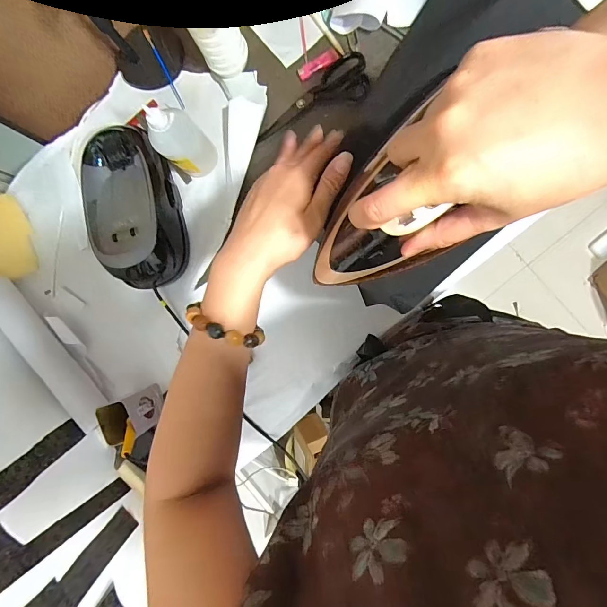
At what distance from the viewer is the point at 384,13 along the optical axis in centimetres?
63.0

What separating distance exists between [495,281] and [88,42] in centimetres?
132.6

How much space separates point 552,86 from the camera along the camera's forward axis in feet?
0.53

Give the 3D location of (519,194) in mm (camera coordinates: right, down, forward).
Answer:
(104, -53, 175)

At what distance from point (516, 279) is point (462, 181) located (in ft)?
4.37

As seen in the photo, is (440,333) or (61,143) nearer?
(440,333)

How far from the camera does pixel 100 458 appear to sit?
68.9 cm

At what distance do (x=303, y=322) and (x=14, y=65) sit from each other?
0.65 metres

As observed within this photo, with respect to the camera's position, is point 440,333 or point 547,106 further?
point 440,333

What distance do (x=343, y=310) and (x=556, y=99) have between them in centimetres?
55.0

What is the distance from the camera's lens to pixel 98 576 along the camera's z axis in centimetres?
56.7

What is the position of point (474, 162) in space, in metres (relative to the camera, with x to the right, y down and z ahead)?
(0.081, -0.066, 0.171)

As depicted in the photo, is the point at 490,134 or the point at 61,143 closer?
the point at 490,134

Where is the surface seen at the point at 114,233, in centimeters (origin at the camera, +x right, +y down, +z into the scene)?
(-32.6, -12.1, 62.4)

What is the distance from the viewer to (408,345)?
0.42 metres

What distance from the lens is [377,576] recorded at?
18.1 centimetres

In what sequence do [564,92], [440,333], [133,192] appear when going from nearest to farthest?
1. [564,92]
2. [440,333]
3. [133,192]

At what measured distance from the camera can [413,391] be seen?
30.0 centimetres

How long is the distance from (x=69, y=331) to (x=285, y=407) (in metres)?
0.46

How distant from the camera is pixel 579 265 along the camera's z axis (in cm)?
128.4

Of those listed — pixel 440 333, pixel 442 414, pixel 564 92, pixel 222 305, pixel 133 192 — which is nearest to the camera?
pixel 564 92

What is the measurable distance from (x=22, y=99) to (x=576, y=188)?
0.84 metres

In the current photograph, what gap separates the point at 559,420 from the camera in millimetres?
185
